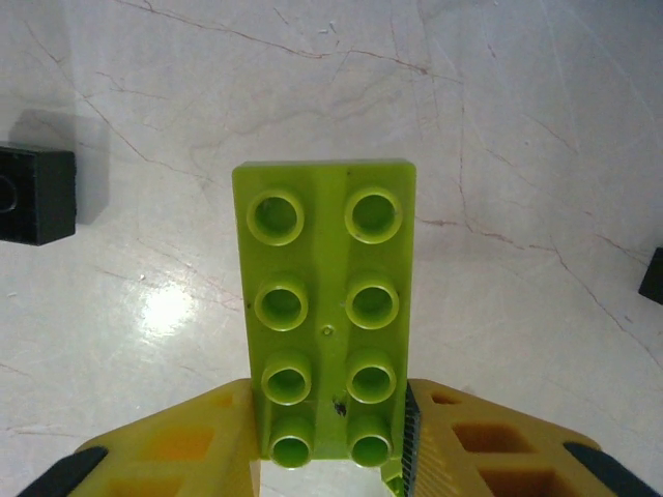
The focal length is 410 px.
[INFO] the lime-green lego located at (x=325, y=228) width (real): 0.031 m
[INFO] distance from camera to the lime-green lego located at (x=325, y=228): 0.071 m
